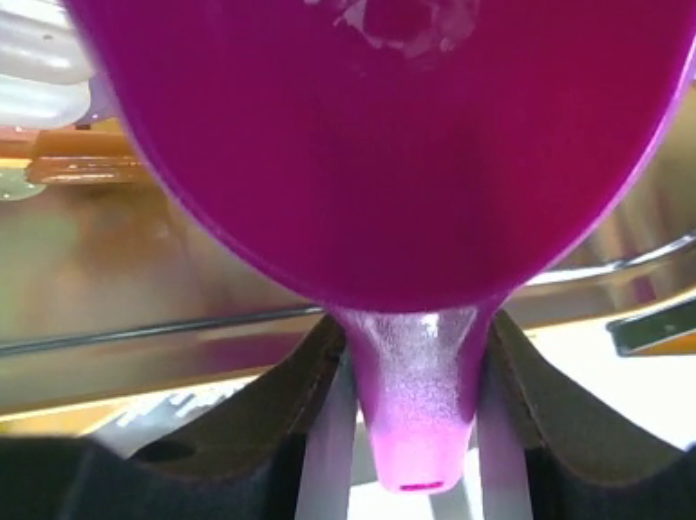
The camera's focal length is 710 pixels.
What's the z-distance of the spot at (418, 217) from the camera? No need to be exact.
10 cm.
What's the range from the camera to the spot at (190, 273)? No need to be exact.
19 cm.
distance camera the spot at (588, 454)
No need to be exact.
7 cm.
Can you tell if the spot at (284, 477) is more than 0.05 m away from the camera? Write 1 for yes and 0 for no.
1
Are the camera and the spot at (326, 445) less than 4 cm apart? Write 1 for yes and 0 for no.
0
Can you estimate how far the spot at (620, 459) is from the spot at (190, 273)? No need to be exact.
14 cm.
